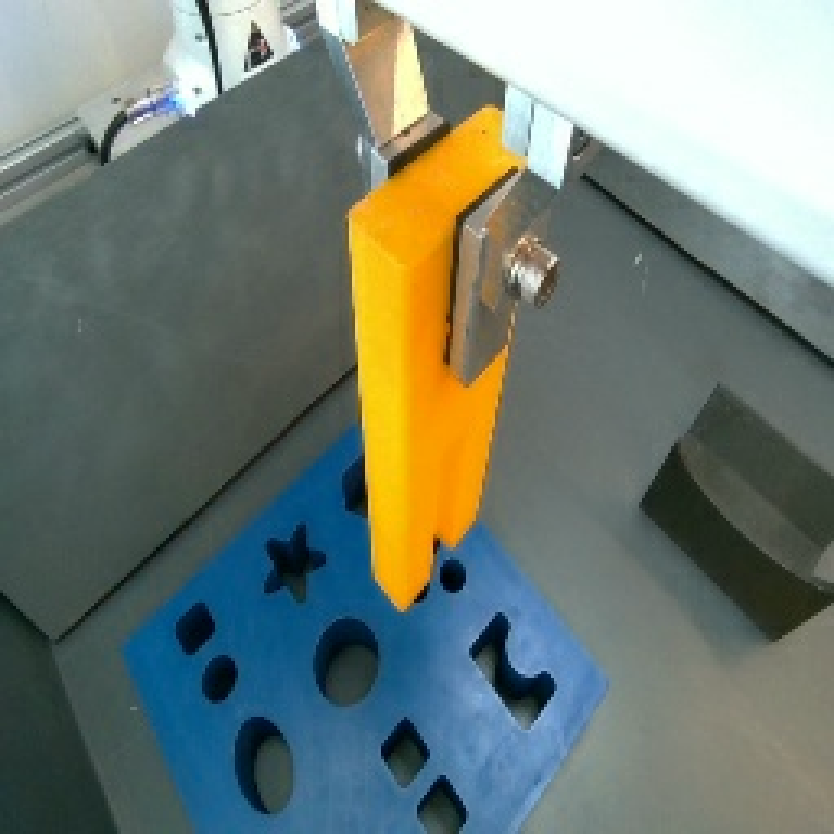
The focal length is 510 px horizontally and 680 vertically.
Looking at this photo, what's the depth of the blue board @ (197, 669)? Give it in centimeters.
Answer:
33 centimeters
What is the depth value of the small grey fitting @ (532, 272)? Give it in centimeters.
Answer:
11 centimeters
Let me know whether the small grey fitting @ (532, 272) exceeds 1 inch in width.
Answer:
No
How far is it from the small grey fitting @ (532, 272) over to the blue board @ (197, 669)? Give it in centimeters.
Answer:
31 centimeters
